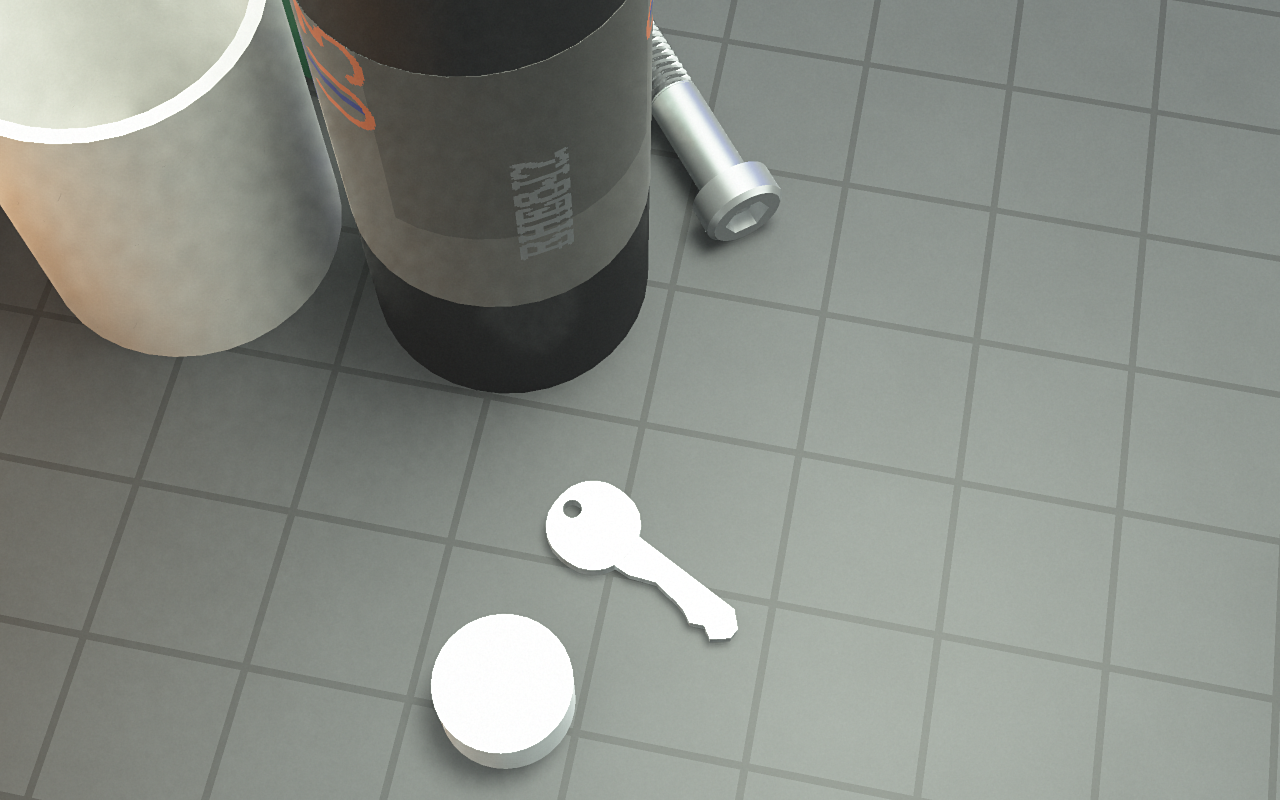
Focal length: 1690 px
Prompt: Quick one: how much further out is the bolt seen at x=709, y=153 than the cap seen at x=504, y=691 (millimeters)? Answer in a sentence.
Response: Relative to the cap seen at x=504, y=691, the bolt seen at x=709, y=153 is further back by 48 mm.

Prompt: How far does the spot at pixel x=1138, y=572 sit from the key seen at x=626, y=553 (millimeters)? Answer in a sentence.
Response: The segment joining the key seen at x=626, y=553 and the spot at pixel x=1138, y=572 has a length of 104 mm.

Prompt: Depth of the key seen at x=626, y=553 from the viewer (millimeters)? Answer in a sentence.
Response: The picture puts the key seen at x=626, y=553 at a depth of 342 mm.

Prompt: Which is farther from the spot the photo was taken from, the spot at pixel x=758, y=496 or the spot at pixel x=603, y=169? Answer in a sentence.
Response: Of the pair the spot at pixel x=758, y=496 and the spot at pixel x=603, y=169, the one farther out is the spot at pixel x=758, y=496.

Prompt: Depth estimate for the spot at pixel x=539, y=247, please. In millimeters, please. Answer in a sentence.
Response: The depth at the spot at pixel x=539, y=247 is 306 mm.

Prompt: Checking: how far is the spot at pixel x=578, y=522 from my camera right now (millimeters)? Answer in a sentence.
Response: The spot at pixel x=578, y=522 has a depth from the camera of 345 mm.

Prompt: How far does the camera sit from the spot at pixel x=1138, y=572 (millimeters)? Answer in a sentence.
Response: Looking through the camera, the spot at pixel x=1138, y=572 is about 344 mm away.

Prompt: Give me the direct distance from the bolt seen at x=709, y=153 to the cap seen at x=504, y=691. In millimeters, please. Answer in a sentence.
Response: Taking depth into account, the bolt seen at x=709, y=153 and the cap seen at x=504, y=691 are 126 mm apart.

